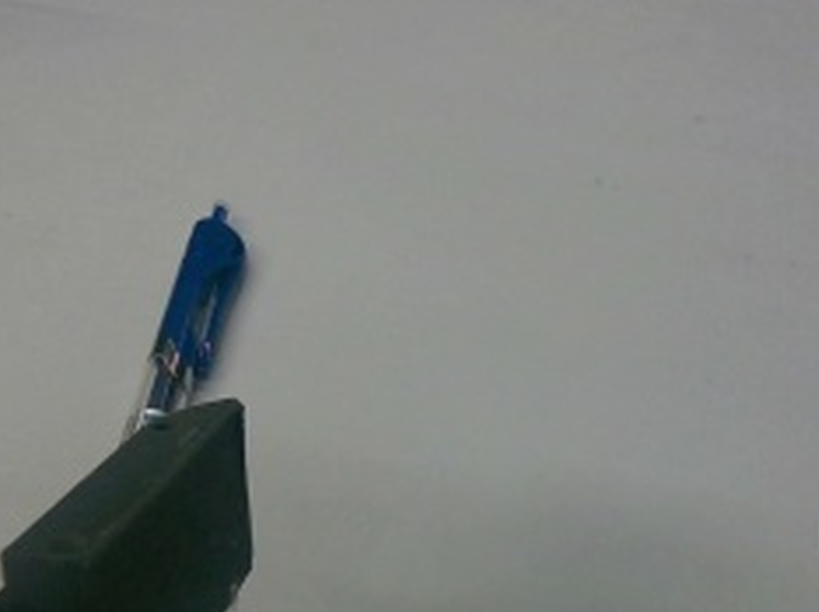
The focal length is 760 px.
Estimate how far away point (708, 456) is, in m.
0.179
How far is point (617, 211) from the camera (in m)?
0.230
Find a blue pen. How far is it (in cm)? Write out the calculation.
Pixel: (208, 281)
Endpoints: (162, 318), (218, 336)
Size in the image = sqrt((218 - 162)^2 + (336 - 318)^2) = 59 px
True size: about 1.4 cm
Depth = focal length * true size / size in the image = 760 * 1.4 / 59 = 18.0 cm
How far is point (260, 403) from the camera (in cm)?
18.6
